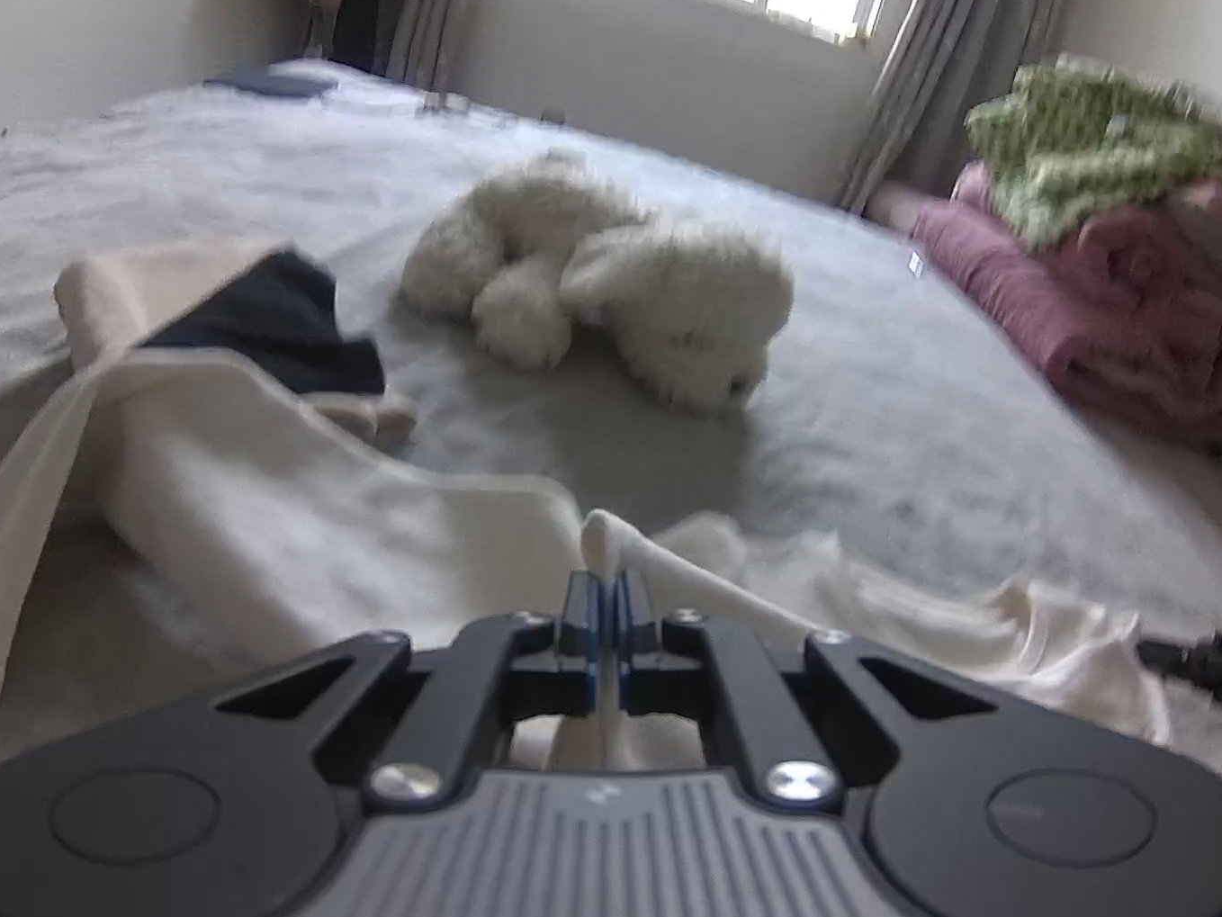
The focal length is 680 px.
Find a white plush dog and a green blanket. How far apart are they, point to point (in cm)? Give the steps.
White plush dog: pixel (543, 246), depth ≈ 46.8 cm
Green blanket: pixel (1082, 139), depth ≈ 82.2 cm
Difference across the image ≈ 90.1 cm
Depth difference = 82.2 − 46.8 = 35.4 cm
Total distance = √(difference across the image² + depth difference²) = √(90.1² + 35.4²) = 96.8 cm
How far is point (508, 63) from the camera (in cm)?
212.6
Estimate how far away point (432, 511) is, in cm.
25.6
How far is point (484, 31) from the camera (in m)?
2.075
